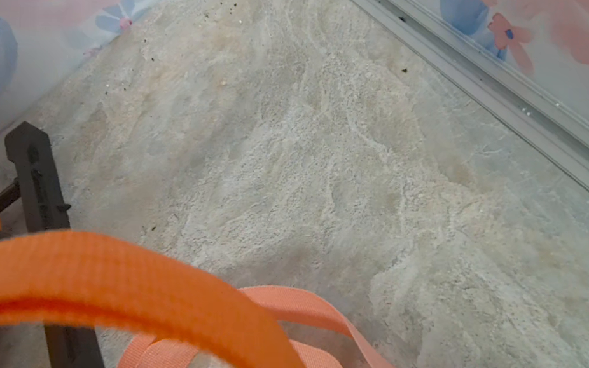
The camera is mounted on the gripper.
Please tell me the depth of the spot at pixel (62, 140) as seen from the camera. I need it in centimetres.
45.3 centimetres.
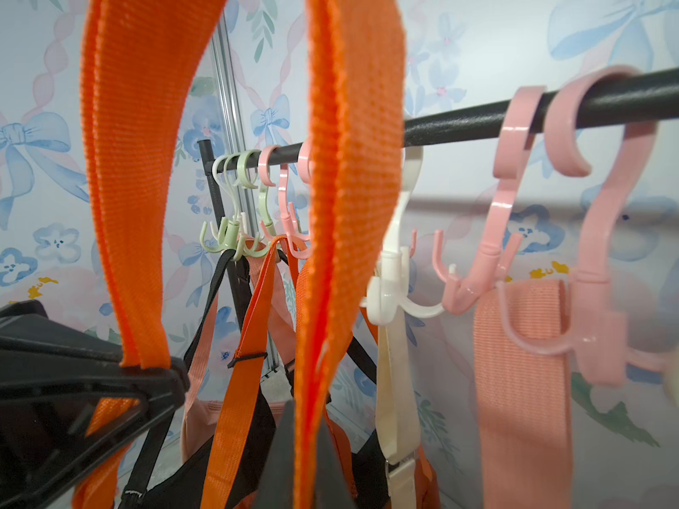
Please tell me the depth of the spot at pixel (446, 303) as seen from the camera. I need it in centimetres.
18.2 centimetres.
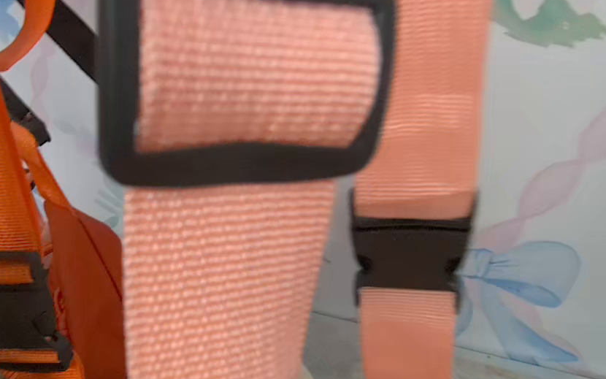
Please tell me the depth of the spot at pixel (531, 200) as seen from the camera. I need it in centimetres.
42.2 centimetres.
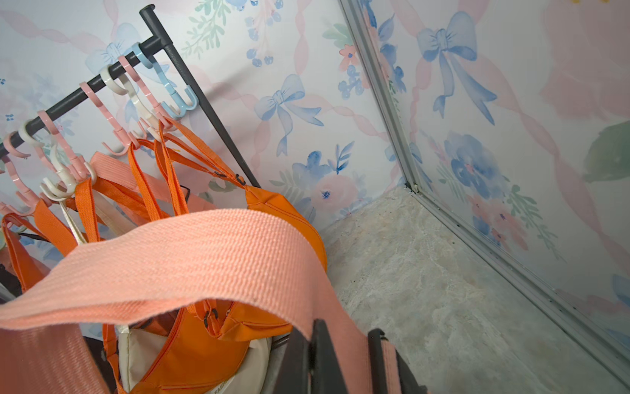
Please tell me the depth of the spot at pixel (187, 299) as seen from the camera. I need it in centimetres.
8.0 centimetres.
